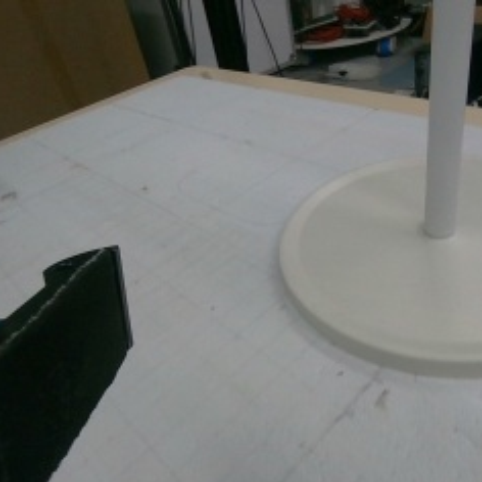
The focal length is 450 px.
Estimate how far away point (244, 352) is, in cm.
24.0
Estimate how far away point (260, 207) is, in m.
0.36
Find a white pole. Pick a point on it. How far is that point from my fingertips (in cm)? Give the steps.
Where the fingertips would meet: pixel (327, 270), depth ≈ 11.2 cm
White pole: pixel (444, 207), depth ≈ 26.3 cm
Forward = object depth − fingertip depth = 26.3 − 11.2 = 15.1 cm
Right of the fingertips ≈ 8.1 cm
Down from the fingertips ≈ -2.9 cm
Straight-line distance = √(forward² + right² + down²) = √(15.1² + 8.1² + (-2.9)²) = 17.4 cm
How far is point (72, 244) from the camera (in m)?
0.36
